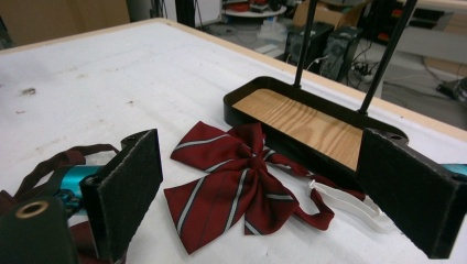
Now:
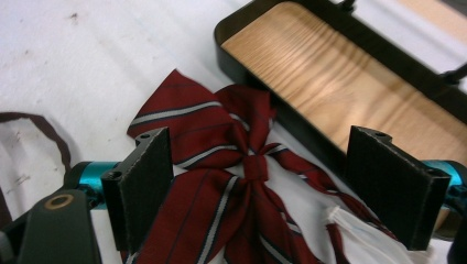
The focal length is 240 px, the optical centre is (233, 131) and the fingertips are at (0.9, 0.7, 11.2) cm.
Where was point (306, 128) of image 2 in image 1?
[290, 141]
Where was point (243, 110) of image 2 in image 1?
[245, 137]
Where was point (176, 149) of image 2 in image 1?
[203, 161]
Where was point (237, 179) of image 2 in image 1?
[246, 172]
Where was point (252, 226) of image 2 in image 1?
[261, 195]
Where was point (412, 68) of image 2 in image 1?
[341, 111]
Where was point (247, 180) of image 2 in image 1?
[254, 169]
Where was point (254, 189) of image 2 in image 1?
[260, 173]
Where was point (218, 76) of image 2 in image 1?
[225, 126]
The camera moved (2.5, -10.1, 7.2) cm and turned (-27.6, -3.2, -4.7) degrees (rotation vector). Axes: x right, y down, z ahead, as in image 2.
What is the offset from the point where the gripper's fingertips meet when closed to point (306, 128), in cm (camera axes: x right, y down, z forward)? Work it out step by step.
In image 1: (290, 141)
Lens distortion: small
With the camera's turn undone = (290, 141) rotated by (27.6, 3.2, 4.7) degrees = (315, 23)
Parallax in y = 23 - 128 = -105 px
Pixels from centre = 23 - 131 = -108 px
Depth = (focal length · move down - pixels from centre · move ahead) / parallax = (240 · (-10.1) - (-108) · 7.2) / (-105) = (-2424 - (-777.6)) / (-105) = -1646.4 / (-105) = 15.7 cm
Right of the camera = (x - centre x) · depth / focal length = (306 - 233) · 15.7 / 240 = 4.8 cm
Down from the camera = (y - centre y) · depth / focal length = (128 - 131) · 15.7 / 240 = -0.2 cm
Offset = (right, down, depth) - fingertips = (4.8, -0.2, 15.7) - (0.9, 0.7, 11.2) = (3.9, -0.9, 4.5) cm
Between the fingers? no
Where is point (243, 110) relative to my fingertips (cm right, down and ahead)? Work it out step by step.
In image 1: (245, 137)
Lens distortion: small
With the camera's turn undone = (245, 137) rotated by (27.6, 3.2, 4.7) degrees = (265, 15)
Parallax in y = 15 - 110 = -95 px
Pixels from centre = 15 - 131 = -116 px
Depth = (focal length · move down - pixels from centre · move ahead) / parallax = (240 · (-10.1) - (-116) · 7.2) / (-95) = (-2424 - (-835.2)) / (-95) = -1588.8 / (-95) = 16.7 cm
Right of the camera = (x - centre x) · depth / focal length = (243 - 233) · 16.7 / 240 = 0.7 cm
Down from the camera = (y - centre y) · depth / focal length = (110 - 131) · 16.7 / 240 = -1.5 cm
Offset = (right, down, depth) - fingertips = (0.7, -1.5, 16.7) - (0.9, 0.7, 11.2) = (-0.2, -2.2, 5.5) cm
Between the fingers? no
